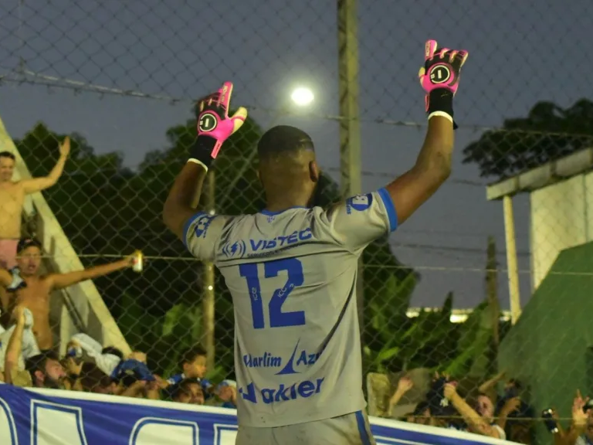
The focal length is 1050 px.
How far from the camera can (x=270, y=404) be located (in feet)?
8.80

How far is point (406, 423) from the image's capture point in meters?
5.08

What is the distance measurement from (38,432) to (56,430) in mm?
78

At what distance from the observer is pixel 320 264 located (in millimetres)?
2660

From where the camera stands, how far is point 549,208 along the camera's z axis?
13.2m

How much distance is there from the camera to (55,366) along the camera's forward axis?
218 inches

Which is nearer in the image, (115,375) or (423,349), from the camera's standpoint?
(115,375)

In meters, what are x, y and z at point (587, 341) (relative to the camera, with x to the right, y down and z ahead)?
(2.78, 1.13, 9.95)

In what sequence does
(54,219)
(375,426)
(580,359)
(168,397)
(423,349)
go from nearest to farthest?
(375,426) → (168,397) → (54,219) → (580,359) → (423,349)

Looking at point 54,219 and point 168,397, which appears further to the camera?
point 54,219

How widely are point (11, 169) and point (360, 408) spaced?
15.3ft

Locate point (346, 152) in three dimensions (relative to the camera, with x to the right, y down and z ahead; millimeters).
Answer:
(254, -356, 5321)

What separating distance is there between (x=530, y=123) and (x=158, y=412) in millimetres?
4129

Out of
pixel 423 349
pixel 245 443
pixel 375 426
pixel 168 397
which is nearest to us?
pixel 245 443

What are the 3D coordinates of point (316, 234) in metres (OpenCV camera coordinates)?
(0.05, 0.03, 2.64)

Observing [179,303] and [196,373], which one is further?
[179,303]

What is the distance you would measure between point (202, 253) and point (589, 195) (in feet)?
34.1

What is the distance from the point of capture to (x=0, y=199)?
21.4 feet

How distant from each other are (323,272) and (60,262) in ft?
15.6

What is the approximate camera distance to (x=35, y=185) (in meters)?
6.57

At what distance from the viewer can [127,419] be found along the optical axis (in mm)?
4800

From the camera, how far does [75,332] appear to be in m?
6.97

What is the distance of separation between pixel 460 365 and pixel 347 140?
22.0 ft
